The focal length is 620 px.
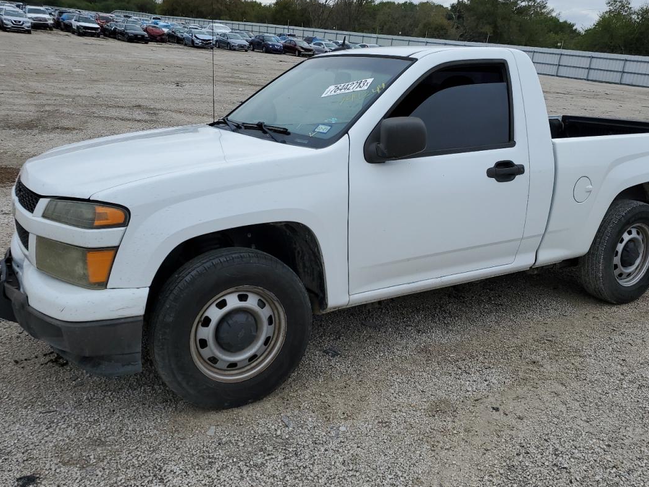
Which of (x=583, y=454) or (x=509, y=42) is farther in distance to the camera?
(x=509, y=42)

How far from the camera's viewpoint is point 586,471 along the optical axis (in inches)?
111

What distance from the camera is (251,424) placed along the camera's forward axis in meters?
3.15

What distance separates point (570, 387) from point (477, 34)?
81.1m

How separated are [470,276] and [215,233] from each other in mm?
1670

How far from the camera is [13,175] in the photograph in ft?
26.5

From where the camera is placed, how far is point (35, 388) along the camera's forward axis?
11.1 ft

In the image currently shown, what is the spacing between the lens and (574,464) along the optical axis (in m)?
2.87

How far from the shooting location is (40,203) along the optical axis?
2957 mm

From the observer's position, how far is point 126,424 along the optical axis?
3115 mm

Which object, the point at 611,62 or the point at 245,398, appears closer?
the point at 245,398

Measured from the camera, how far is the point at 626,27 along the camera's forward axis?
6457 cm

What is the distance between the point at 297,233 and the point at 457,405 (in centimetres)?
127

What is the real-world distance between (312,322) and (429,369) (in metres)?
0.98

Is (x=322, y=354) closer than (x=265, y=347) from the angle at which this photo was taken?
No

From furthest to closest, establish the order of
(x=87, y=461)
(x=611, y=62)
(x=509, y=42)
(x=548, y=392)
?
(x=509, y=42) → (x=611, y=62) → (x=548, y=392) → (x=87, y=461)

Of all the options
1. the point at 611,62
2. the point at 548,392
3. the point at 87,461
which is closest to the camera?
the point at 87,461

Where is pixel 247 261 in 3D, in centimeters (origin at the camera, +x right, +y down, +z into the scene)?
(-38, 9, 304)

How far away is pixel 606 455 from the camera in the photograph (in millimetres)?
2937

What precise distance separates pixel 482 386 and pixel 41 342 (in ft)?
8.87

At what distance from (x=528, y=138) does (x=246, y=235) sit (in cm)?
191

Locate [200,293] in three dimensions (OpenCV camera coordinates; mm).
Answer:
(-581, 233, 2922)

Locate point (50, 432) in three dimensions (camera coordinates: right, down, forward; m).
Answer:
(-1.31, 0.91, 3.03)
